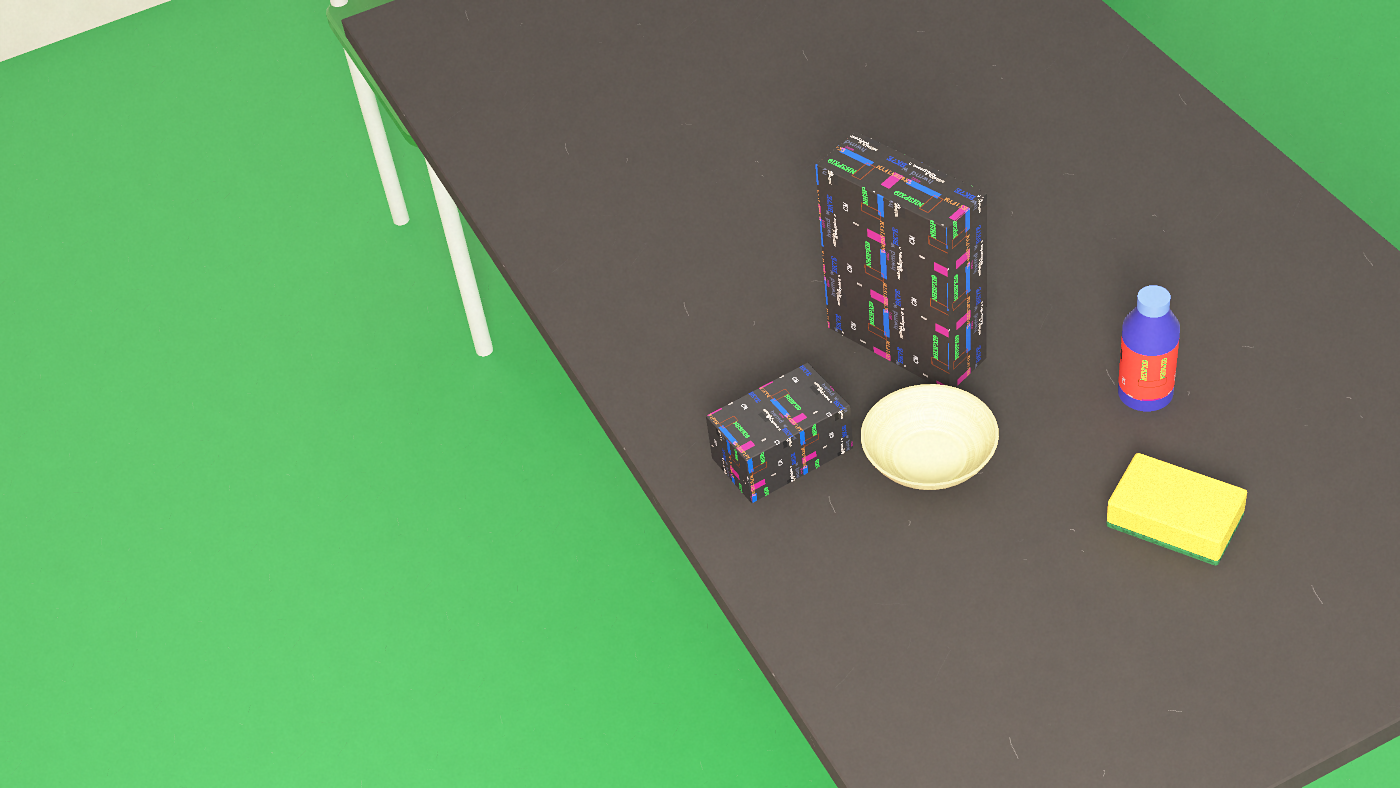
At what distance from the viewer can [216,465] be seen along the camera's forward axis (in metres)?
3.06

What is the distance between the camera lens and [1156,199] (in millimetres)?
2111

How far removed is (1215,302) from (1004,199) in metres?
0.27

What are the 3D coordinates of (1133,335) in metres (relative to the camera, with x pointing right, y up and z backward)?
(0.408, 0.055, -1.845)

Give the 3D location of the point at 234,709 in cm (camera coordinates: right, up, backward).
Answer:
(-65.0, -44.0, -273.3)

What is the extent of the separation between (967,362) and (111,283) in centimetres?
193.5

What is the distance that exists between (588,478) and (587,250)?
86.2 centimetres

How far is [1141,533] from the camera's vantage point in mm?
1791

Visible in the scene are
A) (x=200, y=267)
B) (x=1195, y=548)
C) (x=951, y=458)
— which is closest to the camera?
(x=1195, y=548)

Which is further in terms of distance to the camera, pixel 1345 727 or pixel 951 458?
pixel 951 458

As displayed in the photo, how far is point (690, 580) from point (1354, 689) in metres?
1.28

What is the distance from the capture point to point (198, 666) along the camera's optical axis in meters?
2.79

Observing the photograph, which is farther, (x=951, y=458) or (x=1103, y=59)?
(x=1103, y=59)

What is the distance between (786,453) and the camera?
6.092ft

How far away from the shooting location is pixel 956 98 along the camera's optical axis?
7.430 feet

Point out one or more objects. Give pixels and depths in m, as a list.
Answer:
- box (780, 432): 1.850 m
- bottle (1149, 352): 1.846 m

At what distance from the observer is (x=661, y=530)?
287.6 centimetres

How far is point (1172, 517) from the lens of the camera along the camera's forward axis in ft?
5.80
